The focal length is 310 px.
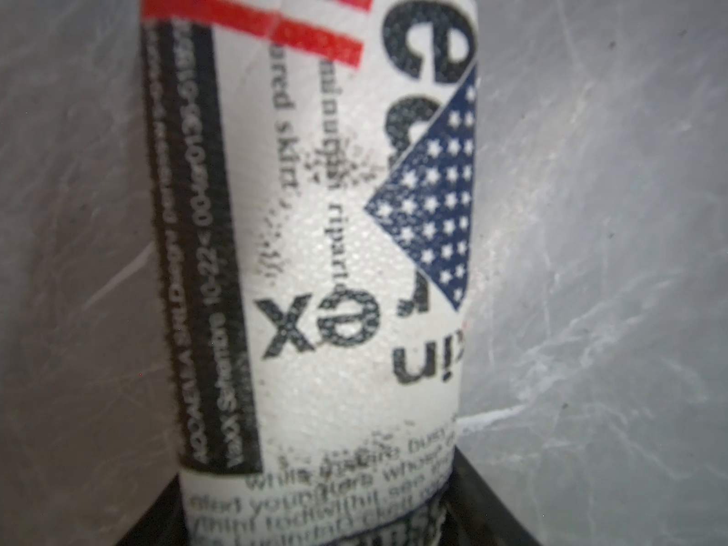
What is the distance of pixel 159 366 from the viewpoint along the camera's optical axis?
0.090 metres

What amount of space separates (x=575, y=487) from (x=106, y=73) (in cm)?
17.8

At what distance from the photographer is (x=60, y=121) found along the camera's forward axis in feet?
0.239

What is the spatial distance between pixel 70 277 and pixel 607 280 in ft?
0.505

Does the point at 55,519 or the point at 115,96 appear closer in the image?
the point at 115,96

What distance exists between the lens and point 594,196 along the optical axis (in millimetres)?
87

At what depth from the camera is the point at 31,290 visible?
82mm

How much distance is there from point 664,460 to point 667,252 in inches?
2.44

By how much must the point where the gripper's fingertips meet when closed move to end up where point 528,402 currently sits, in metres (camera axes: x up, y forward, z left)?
(0.012, 0.004, -0.060)

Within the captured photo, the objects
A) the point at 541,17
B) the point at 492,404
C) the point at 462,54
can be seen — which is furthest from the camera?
the point at 492,404

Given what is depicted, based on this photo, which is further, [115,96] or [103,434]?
[103,434]

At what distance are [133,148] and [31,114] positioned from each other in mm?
29

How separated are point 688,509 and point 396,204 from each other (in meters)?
0.139

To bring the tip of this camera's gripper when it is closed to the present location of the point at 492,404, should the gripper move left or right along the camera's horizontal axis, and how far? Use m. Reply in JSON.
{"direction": "right", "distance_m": 0.049}

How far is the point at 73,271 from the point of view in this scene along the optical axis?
8.2 cm

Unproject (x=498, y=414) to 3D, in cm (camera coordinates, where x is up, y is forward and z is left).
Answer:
(-4.1, 10.0, -4.0)

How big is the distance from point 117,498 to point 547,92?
0.177m

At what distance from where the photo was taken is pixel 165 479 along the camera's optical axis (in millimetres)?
99

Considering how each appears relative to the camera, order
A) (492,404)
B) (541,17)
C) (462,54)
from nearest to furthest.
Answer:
(462,54) → (541,17) → (492,404)

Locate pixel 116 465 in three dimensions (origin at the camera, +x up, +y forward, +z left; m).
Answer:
(-0.062, 0.097, 0.085)

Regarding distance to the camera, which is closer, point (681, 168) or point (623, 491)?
point (681, 168)

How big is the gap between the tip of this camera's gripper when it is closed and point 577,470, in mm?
79

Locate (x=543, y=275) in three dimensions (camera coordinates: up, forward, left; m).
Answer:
(-0.001, 0.091, -0.049)

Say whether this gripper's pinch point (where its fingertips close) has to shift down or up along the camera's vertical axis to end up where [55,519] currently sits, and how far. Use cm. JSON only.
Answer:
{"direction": "down", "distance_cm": 3.5}

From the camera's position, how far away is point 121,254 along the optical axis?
81mm

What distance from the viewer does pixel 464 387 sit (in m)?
0.097

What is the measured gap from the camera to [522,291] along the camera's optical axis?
0.091 meters
